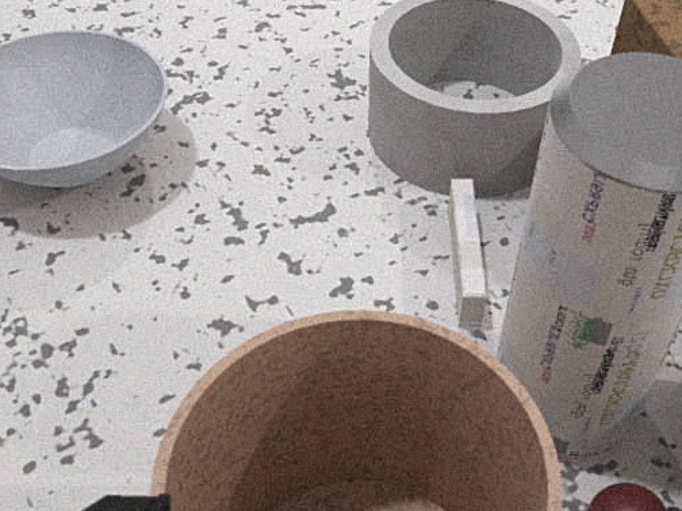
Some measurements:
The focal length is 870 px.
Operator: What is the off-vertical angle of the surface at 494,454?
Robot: 0°
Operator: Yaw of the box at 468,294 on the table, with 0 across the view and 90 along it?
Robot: 89°
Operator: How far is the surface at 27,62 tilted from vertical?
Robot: 32°
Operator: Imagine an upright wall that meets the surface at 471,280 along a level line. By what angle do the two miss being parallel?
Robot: 89°
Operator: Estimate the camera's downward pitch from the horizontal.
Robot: 49°
